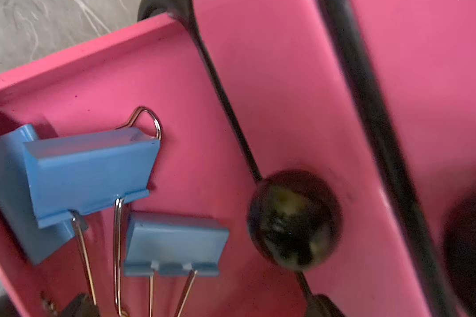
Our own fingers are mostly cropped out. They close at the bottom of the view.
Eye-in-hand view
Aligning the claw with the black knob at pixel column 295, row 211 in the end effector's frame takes 3.0cm to the right and 2.9cm up.
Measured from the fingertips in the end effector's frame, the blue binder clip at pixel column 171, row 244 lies 1.3cm to the left, 2.5cm down and 5.1cm forward.
